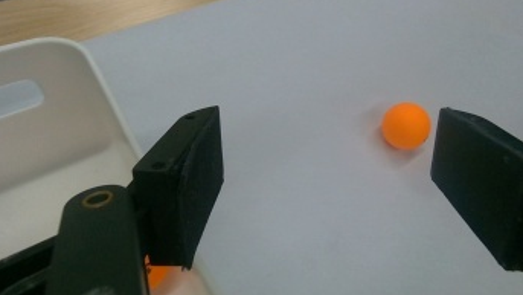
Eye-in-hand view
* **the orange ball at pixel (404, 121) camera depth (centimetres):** 27
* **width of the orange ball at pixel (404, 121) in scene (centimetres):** 4
